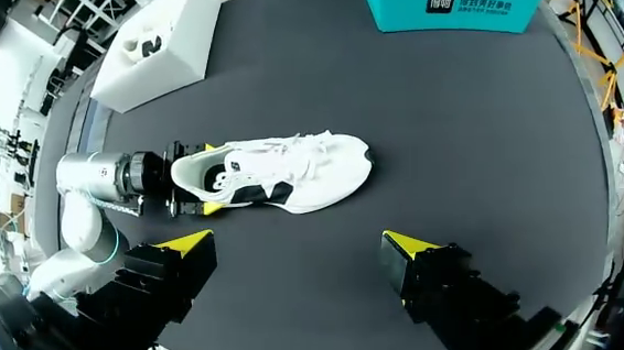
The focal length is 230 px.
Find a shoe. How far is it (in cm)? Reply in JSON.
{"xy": [277, 175], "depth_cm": 29.9}
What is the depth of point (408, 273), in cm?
7.3
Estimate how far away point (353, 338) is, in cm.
27.5
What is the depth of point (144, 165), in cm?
29.3
